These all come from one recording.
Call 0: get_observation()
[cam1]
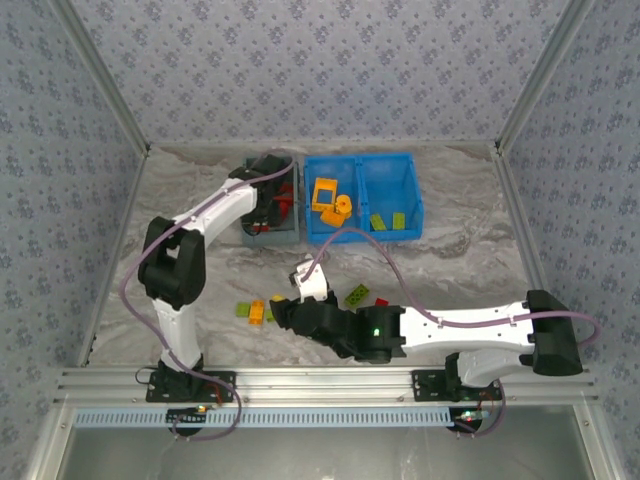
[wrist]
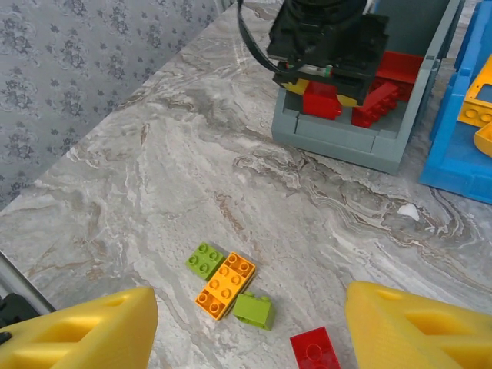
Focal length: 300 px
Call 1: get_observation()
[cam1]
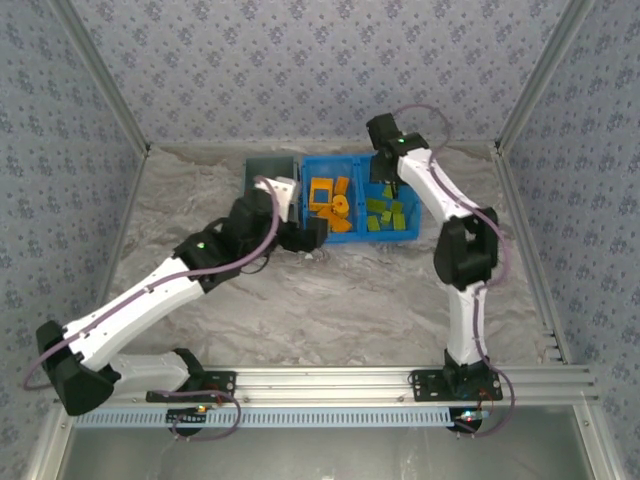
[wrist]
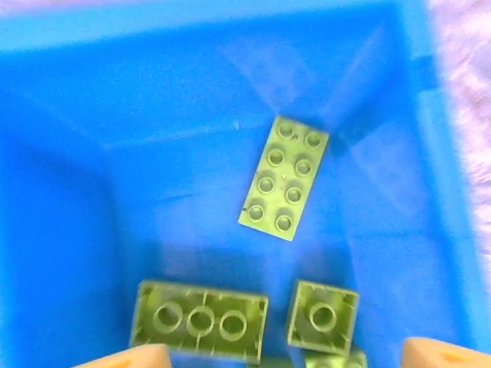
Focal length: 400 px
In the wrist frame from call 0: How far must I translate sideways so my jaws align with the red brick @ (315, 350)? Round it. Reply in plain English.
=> The lateral move that lines the hand up with the red brick @ (315, 350) is 6 cm to the right.
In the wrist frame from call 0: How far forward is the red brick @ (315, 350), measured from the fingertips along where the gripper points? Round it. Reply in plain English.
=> The forward offset of the red brick @ (315, 350) from the gripper's fingertips along the gripper's pointing direction is 9 cm.
